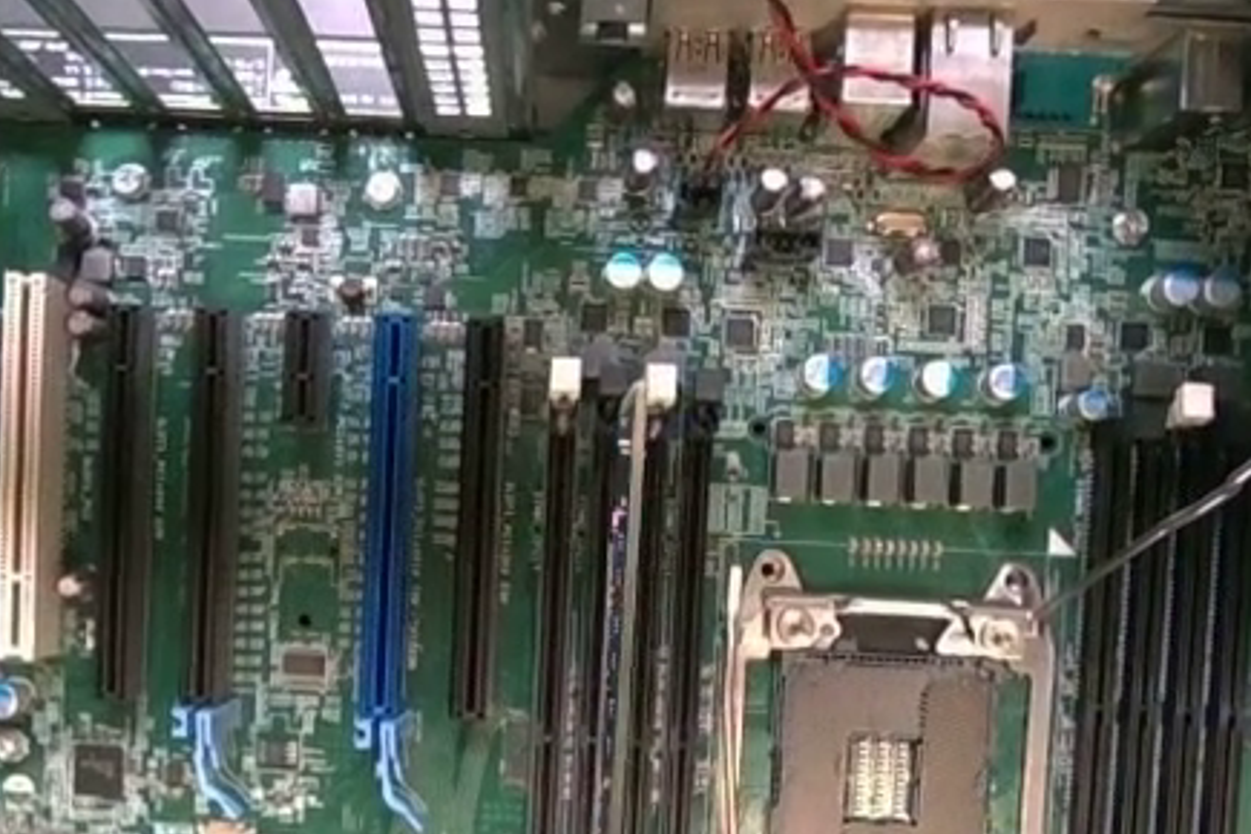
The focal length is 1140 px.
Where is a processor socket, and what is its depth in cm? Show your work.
Position in the image: (872, 749)
Endpoints: (716, 775), (1044, 792)
Span in the image = √((1044 - 716)² + (792 - 775)²) = 328 px
Real span ≈ 7.7 cm
Depth = focal length · real span / span in the image = 1140 · 7.7 / 328 = 26.8 cm
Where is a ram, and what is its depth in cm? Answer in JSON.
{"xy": [611, 662], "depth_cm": 26.1}
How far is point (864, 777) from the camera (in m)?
0.26
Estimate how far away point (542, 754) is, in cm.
26.2
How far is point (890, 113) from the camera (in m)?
0.23
